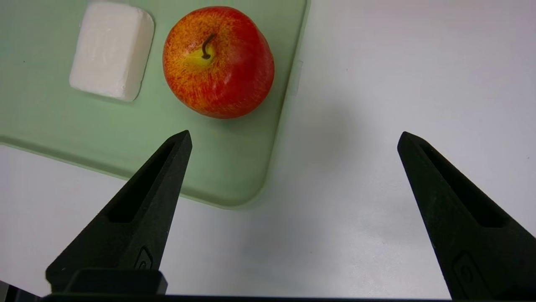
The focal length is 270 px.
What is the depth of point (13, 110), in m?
0.293
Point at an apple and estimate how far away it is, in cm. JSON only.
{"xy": [219, 63], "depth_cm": 17.7}
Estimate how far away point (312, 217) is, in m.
0.231
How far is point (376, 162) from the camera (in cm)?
22.4
